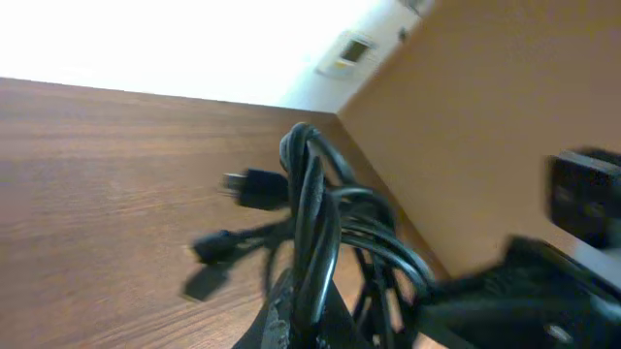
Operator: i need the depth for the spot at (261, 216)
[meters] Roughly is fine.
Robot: Around 0.57 m.
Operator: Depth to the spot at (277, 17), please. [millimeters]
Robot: It's roughly 602 mm from the lens.
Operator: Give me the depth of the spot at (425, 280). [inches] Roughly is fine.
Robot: Maybe 7 in.
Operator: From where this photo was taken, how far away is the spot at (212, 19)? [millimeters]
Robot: Estimated at 534 mm.
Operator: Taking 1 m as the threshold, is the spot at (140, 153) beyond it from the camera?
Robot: No
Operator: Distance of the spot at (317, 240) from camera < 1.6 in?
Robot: No
